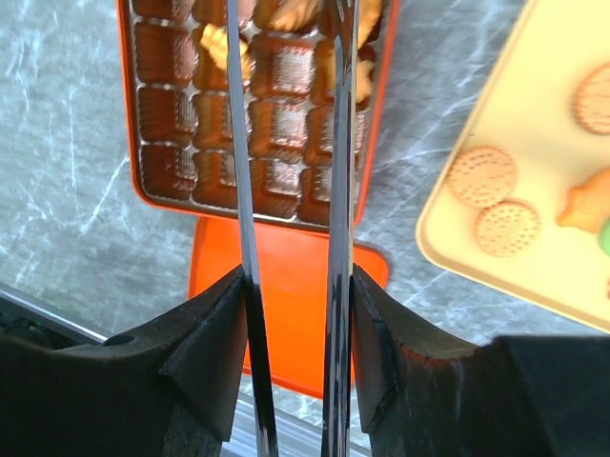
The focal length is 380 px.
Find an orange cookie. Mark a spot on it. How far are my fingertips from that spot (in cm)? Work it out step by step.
Where the fingertips would meet: pixel (298, 273), depth: about 14.9 cm
Orange cookie: pixel (483, 171), depth: about 28.4 cm
Forward = object depth - fingertip depth = 28.4 - 14.9 = 13.5 cm
Right of the fingertips: about 13.6 cm
Down from the fingertips: about -6.0 cm
Total distance = sqrt(forward^2 + right^2 + down^2) = sqrt(13.5^2 + 13.6^2 + (-6.0)^2) = 20.1 cm
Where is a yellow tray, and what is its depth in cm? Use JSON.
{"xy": [521, 116], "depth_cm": 27.4}
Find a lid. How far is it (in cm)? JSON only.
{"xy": [293, 256], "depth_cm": 35.5}
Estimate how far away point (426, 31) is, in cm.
27.0
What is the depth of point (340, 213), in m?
0.132
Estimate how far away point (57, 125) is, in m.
0.356
